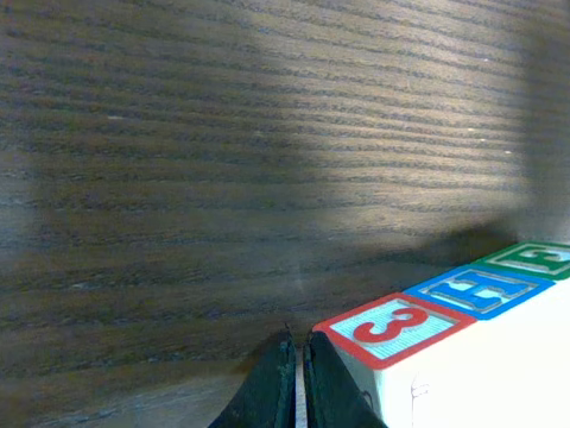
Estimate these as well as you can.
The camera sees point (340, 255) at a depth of 10.4 cm.
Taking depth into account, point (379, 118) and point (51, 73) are 7.8 cm apart.
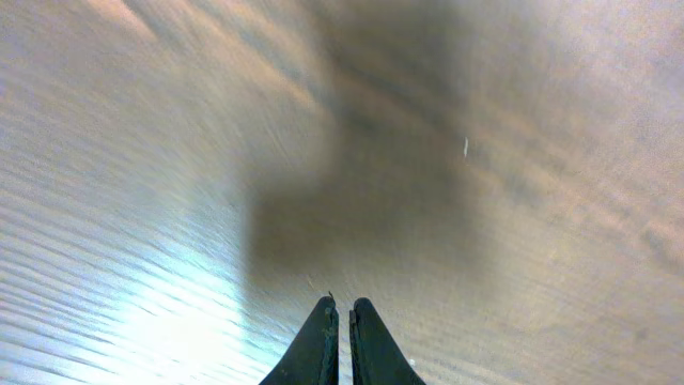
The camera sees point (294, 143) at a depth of 14.4 cm.
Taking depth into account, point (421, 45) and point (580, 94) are 8.5 cm apart.
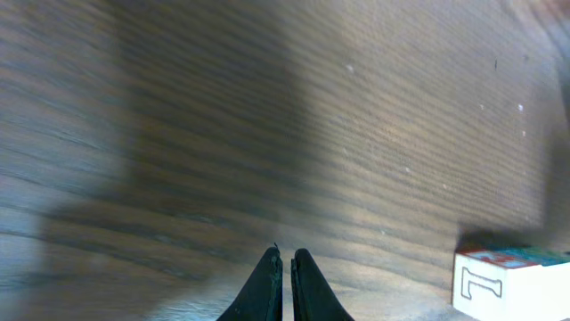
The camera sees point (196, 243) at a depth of 10.2 cm.
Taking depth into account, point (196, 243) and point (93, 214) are 3.3 cm apart.
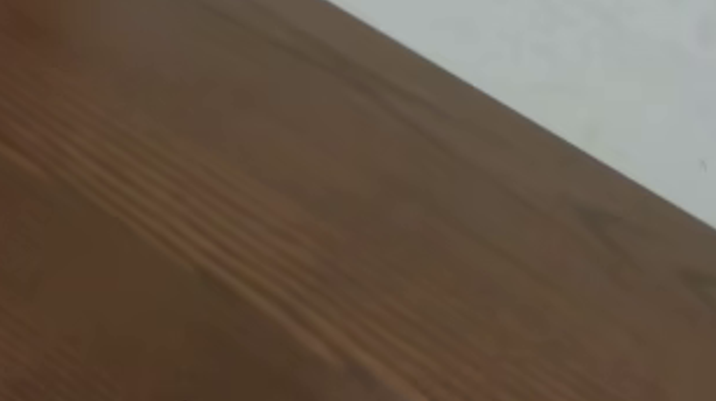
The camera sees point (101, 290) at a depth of 32.9 cm.
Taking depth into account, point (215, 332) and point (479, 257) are 16.6 cm apart.
